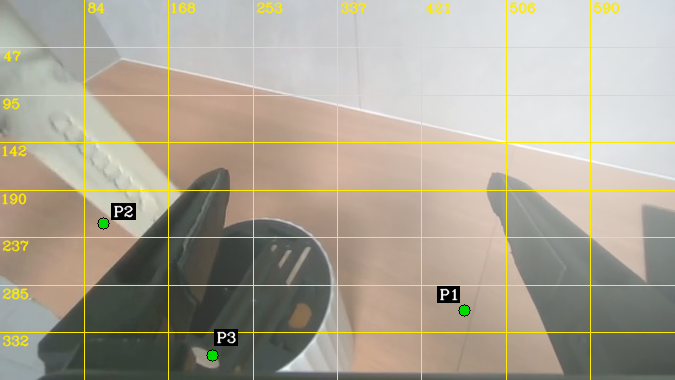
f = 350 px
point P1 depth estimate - 0.47 metres
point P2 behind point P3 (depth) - 0.39 metres
